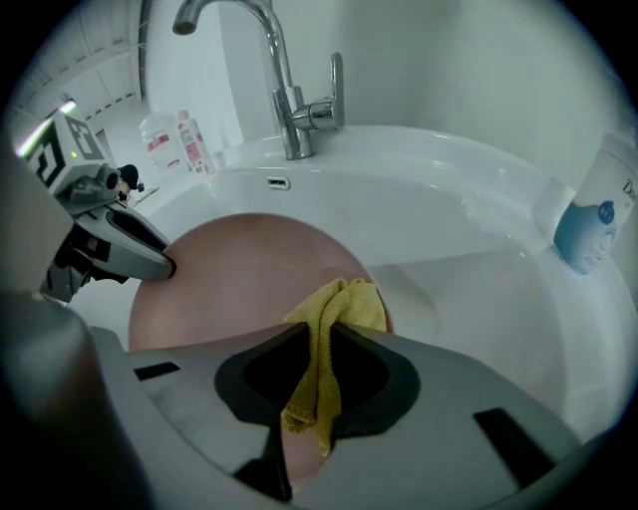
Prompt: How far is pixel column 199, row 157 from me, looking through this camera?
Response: 338 mm

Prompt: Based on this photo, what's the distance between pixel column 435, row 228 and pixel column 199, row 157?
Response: 573 mm

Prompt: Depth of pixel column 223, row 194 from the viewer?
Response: 330 mm

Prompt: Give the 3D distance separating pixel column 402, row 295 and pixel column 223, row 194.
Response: 423 mm

